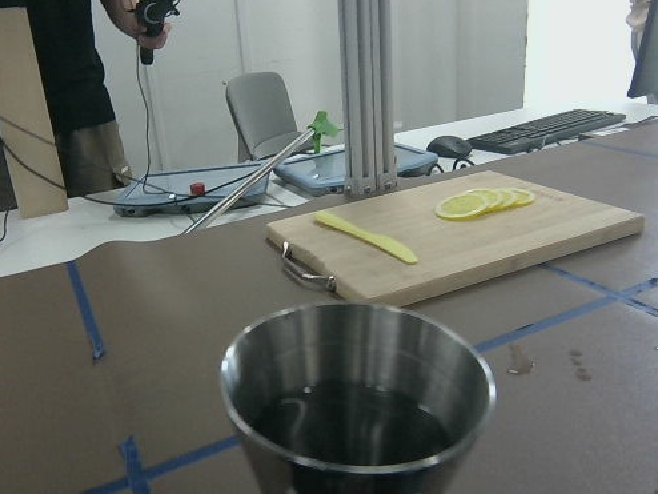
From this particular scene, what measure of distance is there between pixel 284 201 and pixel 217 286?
0.593 meters

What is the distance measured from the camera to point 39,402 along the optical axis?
0.443m

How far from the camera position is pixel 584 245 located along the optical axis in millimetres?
620

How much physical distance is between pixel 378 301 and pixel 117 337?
0.225 m

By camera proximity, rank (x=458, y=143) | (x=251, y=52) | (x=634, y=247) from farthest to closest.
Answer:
(x=251, y=52) > (x=458, y=143) > (x=634, y=247)

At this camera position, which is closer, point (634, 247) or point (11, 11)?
point (634, 247)

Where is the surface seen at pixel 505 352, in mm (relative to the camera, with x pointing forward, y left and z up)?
(465, -129, -77)

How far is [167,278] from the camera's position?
63.1 centimetres

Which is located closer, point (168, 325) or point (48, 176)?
point (168, 325)

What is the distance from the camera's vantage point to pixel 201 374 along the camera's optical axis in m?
0.462

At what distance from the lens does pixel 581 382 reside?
42.5 centimetres

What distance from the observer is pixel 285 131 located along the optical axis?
2.342 metres

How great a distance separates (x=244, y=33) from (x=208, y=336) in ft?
7.692

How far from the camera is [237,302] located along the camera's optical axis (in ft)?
1.875

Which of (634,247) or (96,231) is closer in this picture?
(634,247)

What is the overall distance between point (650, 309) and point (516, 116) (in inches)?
52.62

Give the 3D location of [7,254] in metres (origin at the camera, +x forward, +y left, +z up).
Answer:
(1.035, 0.552, -0.014)

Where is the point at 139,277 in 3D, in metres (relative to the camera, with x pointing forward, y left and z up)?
(0.640, 0.199, -0.032)

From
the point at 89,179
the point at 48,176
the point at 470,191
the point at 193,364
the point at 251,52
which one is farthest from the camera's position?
the point at 251,52

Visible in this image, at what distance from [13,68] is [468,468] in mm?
1123

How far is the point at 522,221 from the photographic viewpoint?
66.1 centimetres

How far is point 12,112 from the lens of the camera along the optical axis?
1.148 m

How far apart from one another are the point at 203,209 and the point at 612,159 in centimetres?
68.8
